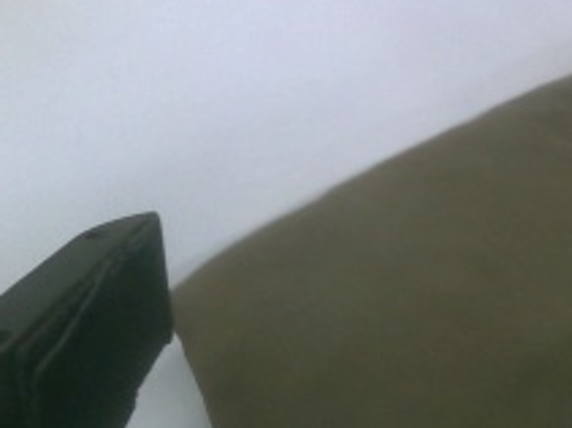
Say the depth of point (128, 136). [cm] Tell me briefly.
20.6 centimeters, roughly.
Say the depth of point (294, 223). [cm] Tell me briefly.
18.6 centimeters, roughly.
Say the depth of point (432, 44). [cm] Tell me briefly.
24.4 centimeters, roughly.
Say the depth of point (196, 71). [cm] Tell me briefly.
22.7 centimeters, roughly.
